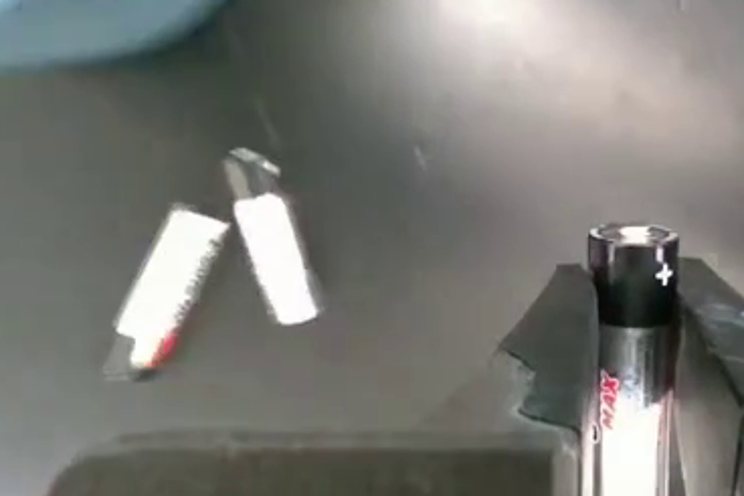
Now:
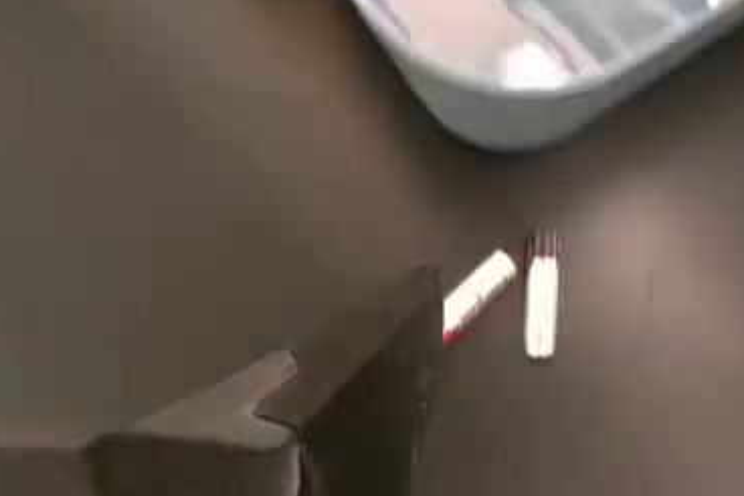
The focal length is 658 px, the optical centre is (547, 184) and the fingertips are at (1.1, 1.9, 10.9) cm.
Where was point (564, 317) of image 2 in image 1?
[317, 253]
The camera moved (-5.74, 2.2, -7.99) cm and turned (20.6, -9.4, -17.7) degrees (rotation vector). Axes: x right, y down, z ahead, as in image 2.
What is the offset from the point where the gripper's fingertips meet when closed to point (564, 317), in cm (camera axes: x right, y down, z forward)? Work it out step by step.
In image 1: (317, 253)
Lens distortion: small
Without the rotation = (317, 253) rotated by (-20.6, 9.4, 17.7) degrees = (370, 436)
Disparity in x = 370 - 564 = -194 px
Pixels from centre = 370 - 547 = -177 px
Depth = (focal length * move right - pixels from centre * move ahead) / disparity = (658 * (-5.74) - (-177) * (-7.99)) / (-194) = (-3776.92 - 1414.23) / (-194) = -5191.15 / (-194) = 26.8 cm
Right of the camera = (x - centre x) * depth / focal length = (564 - 547) * 26.8 / 658 = 0.7 cm
Down from the camera = (y - centre y) * depth / focal length = (317 - 184) * 26.8 / 658 = 5.4 cm
From the fingertips = (right, down, depth) - fingertips = (0.7, 5.4, 26.8) - (1.1, 1.9, 10.9) = (-0.4, 3.5, 15.9) cm
Would the fingertips close on that exact spot? no
